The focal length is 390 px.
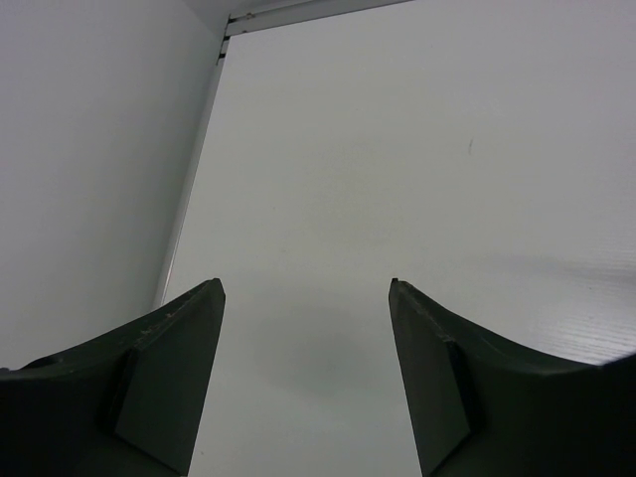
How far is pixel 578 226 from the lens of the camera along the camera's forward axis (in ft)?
1.003

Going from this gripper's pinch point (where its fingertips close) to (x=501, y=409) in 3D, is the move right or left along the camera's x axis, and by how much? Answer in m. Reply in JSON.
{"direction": "right", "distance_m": 0.033}

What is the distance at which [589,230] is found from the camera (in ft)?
0.990

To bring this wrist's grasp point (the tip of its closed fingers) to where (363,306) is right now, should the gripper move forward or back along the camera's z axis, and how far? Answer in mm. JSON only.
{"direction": "forward", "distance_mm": 218}

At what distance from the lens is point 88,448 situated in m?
0.066

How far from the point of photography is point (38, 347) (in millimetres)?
460

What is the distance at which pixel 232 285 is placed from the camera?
44.1 centimetres

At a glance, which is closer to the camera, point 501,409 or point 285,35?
point 501,409

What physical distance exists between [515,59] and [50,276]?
561 millimetres

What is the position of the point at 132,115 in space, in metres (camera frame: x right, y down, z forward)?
(-0.262, -0.170, 0.535)

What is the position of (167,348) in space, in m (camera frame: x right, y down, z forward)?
(-0.038, 0.027, 0.095)

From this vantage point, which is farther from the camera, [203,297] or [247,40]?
[247,40]

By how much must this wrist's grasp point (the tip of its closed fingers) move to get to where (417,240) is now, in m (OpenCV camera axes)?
(0.096, -0.017, 0.211)

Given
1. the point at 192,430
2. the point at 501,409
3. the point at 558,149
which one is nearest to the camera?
the point at 501,409

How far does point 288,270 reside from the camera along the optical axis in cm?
41.3

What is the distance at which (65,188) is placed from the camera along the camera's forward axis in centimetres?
46.9

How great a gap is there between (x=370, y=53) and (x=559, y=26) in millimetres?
185

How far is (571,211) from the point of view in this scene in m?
0.310

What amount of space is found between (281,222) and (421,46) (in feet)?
0.788

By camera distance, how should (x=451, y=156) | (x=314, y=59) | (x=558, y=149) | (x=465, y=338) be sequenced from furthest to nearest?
(x=314, y=59) > (x=451, y=156) > (x=558, y=149) > (x=465, y=338)

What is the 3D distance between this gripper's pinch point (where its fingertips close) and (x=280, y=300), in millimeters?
266

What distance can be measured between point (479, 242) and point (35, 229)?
0.481 meters

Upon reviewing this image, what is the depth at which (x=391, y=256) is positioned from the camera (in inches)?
14.47

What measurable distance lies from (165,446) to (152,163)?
0.546m

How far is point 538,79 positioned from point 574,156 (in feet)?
0.268

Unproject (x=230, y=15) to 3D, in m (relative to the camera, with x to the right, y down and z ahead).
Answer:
(-0.137, -0.335, 0.578)
